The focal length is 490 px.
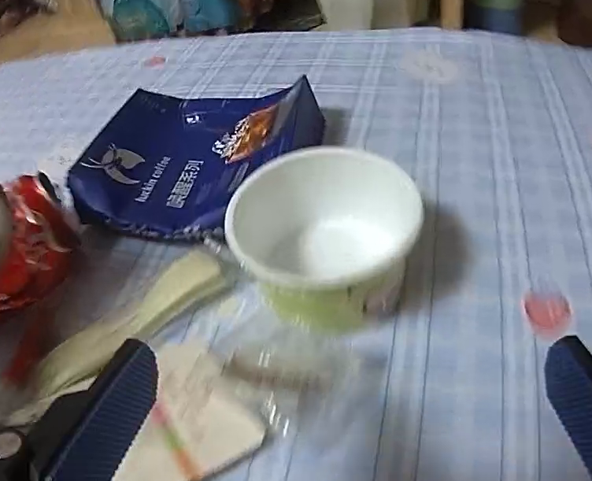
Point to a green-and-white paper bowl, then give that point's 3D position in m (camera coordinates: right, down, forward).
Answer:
(326, 231), at (0.016, -0.005, 0.249)

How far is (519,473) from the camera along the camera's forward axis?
166 mm

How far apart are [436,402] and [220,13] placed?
0.477 metres

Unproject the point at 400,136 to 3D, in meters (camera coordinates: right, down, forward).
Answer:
(0.073, -0.073, 0.332)

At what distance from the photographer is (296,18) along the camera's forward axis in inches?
22.84

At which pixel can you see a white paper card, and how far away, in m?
[188,429], 0.193 m

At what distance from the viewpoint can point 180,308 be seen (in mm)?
242

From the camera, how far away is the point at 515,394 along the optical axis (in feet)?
0.627

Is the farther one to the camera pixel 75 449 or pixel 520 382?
pixel 520 382

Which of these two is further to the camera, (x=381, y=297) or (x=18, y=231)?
(x=18, y=231)

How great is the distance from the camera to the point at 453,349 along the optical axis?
213mm

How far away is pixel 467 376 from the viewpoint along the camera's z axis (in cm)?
20.2

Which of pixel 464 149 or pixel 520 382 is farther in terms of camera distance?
pixel 464 149

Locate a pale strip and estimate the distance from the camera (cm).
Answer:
[149, 311], 23.8 cm

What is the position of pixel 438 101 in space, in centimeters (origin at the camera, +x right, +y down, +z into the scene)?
(11.0, -10.9, 35.8)

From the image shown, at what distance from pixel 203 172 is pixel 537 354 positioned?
0.224 meters

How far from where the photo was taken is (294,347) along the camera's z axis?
227 mm

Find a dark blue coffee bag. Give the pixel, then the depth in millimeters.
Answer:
[196,168], 312 millimeters

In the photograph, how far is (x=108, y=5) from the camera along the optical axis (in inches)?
21.37

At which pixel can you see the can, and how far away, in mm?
(35,246), 252 mm

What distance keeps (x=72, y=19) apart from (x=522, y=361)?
0.894 metres

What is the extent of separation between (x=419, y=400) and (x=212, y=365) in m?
0.096
